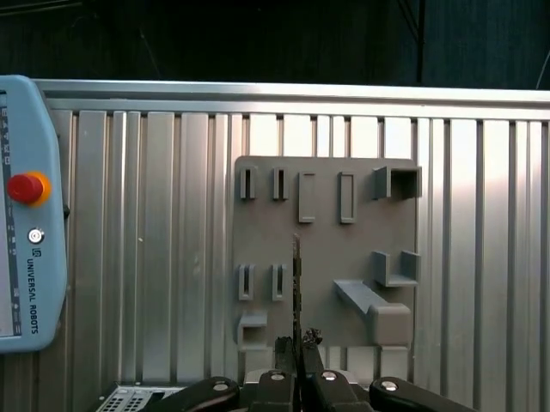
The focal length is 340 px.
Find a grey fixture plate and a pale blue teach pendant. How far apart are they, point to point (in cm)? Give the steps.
Grey fixture plate: at (326, 249), depth ≈ 39.0 cm
Pale blue teach pendant: at (25, 240), depth ≈ 35.4 cm
Offset in the image plane ≈ 32.2 cm
Depth offset = 39.0 − 35.4 = 3.6 cm
Straight-line distance = √(offset in the image plane² + depth offset²) = √(32.2² + 3.6²) = 32.4 cm
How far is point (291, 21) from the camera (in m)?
1.21
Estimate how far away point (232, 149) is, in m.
0.39
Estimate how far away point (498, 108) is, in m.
0.40
